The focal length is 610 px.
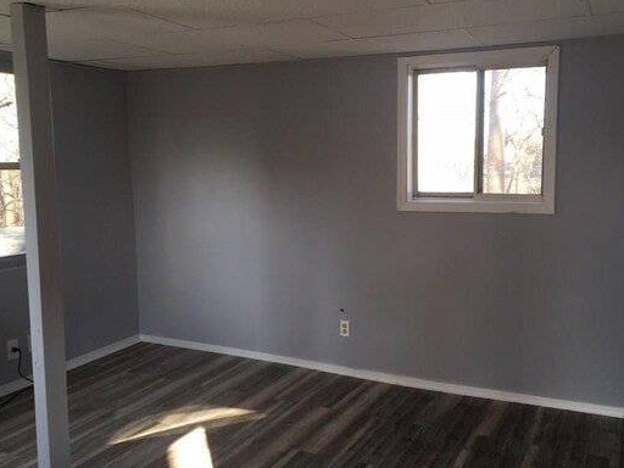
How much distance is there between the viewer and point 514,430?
11.5ft

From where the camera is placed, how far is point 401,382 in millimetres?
4263

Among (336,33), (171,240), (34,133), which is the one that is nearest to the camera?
(34,133)

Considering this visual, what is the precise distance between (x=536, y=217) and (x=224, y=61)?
2.42m

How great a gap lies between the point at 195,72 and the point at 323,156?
1.28 meters

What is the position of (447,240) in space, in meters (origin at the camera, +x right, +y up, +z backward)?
(0.90, -0.04, -4.01)

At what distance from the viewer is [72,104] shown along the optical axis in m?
4.56

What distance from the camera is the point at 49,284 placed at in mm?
2878

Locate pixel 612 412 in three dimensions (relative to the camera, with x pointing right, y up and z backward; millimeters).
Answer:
(1808, -1074, -3647)

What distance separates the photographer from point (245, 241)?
15.6ft

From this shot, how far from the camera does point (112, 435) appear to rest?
3.55 metres

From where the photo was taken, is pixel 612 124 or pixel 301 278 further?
pixel 301 278

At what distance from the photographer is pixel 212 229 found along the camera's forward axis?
16.0ft

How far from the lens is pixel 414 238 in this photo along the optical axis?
4114 mm

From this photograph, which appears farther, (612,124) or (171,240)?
(171,240)

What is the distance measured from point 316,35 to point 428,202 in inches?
52.4

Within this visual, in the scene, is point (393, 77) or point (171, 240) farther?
point (171, 240)

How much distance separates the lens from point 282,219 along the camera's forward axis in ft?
15.0

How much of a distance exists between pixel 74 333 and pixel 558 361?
11.3ft

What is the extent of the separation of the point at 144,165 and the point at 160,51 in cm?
135

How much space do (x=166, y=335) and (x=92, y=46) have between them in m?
2.48

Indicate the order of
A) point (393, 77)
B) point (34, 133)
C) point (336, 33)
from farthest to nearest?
1. point (393, 77)
2. point (336, 33)
3. point (34, 133)

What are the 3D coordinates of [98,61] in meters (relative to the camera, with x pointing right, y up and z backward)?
(-1.53, 1.24, -4.41)
